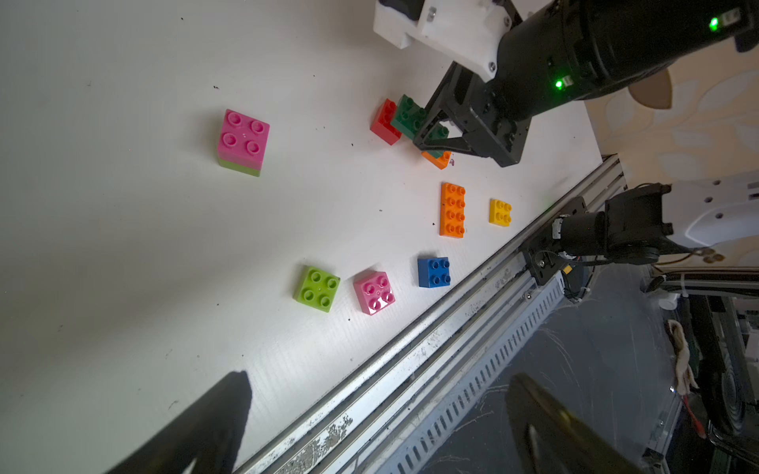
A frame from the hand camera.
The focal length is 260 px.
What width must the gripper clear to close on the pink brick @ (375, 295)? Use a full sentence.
To grasp the pink brick @ (375, 295), the gripper must open about 0.04 m.
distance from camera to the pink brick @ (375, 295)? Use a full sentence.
The pink brick @ (375, 295) sits 0.27 m from the camera.
